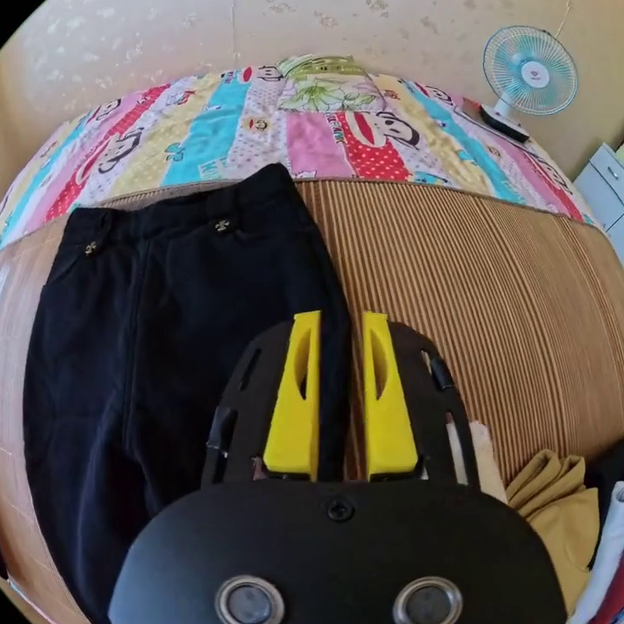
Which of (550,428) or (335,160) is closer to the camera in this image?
(550,428)

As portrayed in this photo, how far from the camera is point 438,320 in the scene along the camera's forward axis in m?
0.268

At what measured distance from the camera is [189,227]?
294mm

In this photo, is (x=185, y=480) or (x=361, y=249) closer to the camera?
(x=185, y=480)

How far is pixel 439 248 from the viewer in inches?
12.40

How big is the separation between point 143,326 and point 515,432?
45.9cm

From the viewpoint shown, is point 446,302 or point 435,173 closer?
point 446,302

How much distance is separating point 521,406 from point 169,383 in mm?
416

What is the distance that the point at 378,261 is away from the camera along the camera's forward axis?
30.2 cm

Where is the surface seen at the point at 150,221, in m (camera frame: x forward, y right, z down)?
(0.294, -0.231, -0.128)

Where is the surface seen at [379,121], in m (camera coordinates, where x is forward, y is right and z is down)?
(0.490, 0.154, -0.483)

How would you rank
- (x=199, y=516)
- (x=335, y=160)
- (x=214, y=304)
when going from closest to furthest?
1. (x=199, y=516)
2. (x=214, y=304)
3. (x=335, y=160)

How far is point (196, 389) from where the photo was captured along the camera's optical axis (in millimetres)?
222

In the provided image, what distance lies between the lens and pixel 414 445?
5.8 centimetres

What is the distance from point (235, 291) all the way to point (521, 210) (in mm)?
593

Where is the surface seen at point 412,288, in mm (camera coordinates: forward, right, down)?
(286, 125, -31)

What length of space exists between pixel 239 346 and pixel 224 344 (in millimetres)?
17

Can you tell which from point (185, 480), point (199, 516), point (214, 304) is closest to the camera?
point (199, 516)

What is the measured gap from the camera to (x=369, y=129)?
46.6 centimetres

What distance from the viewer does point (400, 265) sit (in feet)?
0.987

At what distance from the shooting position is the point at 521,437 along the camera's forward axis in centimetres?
20.6

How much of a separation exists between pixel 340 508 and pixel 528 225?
0.596m

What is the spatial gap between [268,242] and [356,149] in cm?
31.3
